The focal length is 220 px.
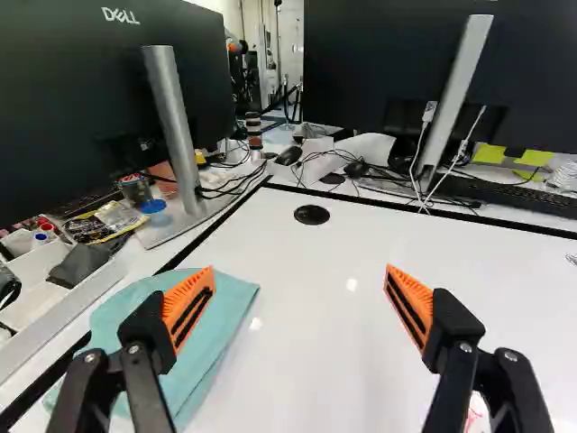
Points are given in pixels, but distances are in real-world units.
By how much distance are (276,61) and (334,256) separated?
5807mm

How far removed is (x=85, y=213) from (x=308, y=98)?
2.240 feet

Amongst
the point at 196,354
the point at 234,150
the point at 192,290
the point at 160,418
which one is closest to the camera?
the point at 160,418

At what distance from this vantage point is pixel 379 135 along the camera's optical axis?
2.218 ft

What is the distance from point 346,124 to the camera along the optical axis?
22.53 inches

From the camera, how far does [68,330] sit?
0.28 m

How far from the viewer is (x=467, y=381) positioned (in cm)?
8.9

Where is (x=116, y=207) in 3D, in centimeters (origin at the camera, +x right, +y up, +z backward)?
(-48.6, 4.4, -57.5)

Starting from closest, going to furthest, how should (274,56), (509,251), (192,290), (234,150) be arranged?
1. (192,290)
2. (509,251)
3. (234,150)
4. (274,56)

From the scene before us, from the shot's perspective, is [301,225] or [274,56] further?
[274,56]

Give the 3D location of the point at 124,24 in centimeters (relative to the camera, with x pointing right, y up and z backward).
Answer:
(-25.2, 29.3, -30.3)

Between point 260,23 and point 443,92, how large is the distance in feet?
19.03

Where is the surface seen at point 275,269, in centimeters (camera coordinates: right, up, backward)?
(-3.8, -8.0, -38.3)

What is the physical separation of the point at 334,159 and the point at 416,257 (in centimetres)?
42.3

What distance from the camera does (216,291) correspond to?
320mm

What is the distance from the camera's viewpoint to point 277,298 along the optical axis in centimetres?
33.4

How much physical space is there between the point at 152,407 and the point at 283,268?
0.31 m

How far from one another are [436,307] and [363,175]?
1.970 ft

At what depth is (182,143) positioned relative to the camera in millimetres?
438

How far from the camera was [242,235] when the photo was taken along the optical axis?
45.8 centimetres

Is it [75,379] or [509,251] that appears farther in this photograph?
[509,251]

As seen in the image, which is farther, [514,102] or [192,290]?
[514,102]

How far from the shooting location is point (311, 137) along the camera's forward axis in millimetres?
723
